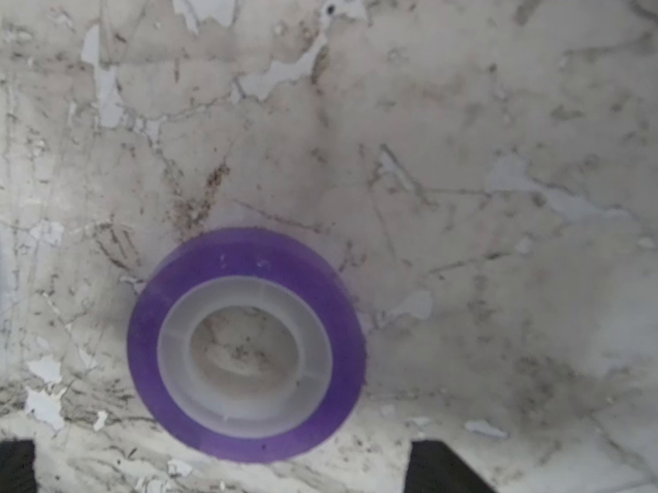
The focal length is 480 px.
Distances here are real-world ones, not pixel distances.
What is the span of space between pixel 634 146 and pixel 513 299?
0.118 ft

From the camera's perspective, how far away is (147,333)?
0.10m

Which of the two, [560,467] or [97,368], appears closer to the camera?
[97,368]

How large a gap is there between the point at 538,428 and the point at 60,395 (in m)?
0.12

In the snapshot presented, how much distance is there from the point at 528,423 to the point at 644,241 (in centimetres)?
4.6

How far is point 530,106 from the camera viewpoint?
4.08 inches

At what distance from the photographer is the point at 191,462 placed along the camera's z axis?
12.9cm

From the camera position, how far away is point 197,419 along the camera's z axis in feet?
0.37

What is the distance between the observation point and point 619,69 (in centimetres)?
10.3

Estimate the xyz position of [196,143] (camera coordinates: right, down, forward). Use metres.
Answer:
(-0.028, -0.021, 0.098)

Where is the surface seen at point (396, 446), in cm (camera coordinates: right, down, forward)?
(1.5, 4.6, 13.2)

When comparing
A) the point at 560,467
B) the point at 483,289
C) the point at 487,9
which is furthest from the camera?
the point at 560,467

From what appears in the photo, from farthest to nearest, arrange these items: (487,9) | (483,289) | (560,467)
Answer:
(560,467), (483,289), (487,9)

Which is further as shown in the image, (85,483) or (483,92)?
(85,483)

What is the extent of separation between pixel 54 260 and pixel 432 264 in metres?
0.09

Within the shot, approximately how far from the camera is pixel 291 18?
0.09 m

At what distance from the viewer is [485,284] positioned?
11.7 centimetres

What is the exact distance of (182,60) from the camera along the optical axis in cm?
9.1

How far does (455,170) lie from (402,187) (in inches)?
0.42

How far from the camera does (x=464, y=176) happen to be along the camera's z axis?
0.11 metres

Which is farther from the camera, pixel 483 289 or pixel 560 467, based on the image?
pixel 560 467

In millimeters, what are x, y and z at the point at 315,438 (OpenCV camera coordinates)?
(-4, 42, 119)
